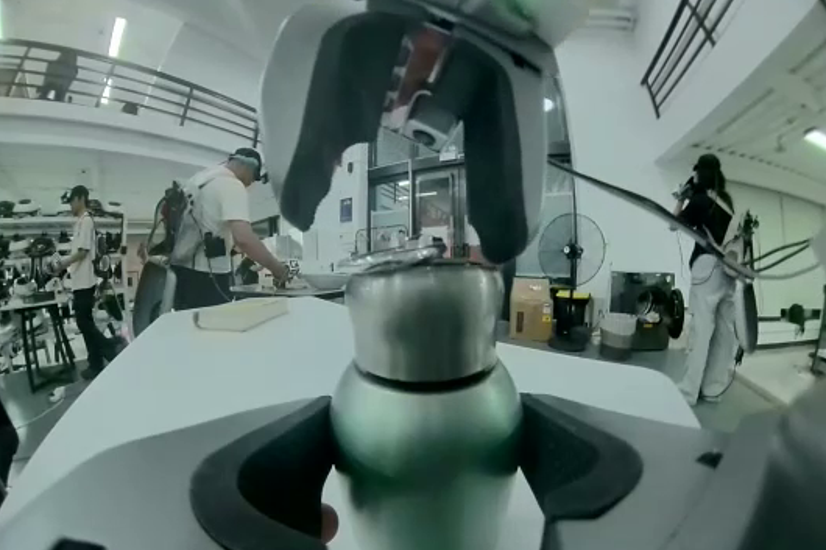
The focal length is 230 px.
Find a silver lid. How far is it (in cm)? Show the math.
Position in the image: (423, 321)
Endpoints: (421, 264), (428, 382)
Span in the image = √((428 − 421)² + (382 − 264)²) = 118 px
Physical span ≈ 3.4 cm
Depth = focal length × physical span ÷ span in the image = 230 × 3.4 ÷ 118 = 6.6 cm
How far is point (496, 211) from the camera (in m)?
0.076
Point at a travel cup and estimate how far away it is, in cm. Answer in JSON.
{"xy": [423, 451], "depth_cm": 6.0}
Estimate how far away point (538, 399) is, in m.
0.081
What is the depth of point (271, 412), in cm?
6.7
